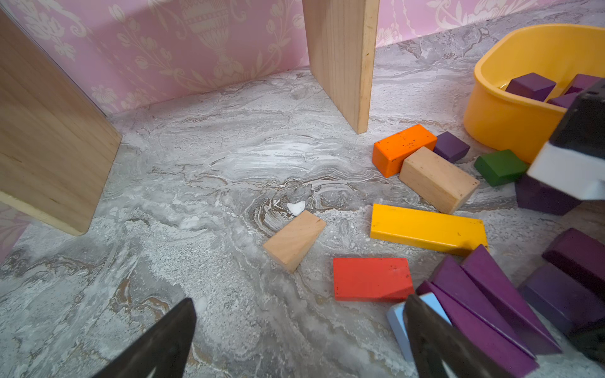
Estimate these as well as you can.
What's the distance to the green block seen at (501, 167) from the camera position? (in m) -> 0.209 m.
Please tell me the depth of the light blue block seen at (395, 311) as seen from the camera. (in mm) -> 143 mm.
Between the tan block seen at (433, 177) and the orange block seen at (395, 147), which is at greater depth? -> The orange block.
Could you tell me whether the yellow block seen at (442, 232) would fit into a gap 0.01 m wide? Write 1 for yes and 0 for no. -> 0
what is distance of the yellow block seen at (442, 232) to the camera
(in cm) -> 18.2 cm.
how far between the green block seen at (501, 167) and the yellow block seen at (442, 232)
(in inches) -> 3.8 in.
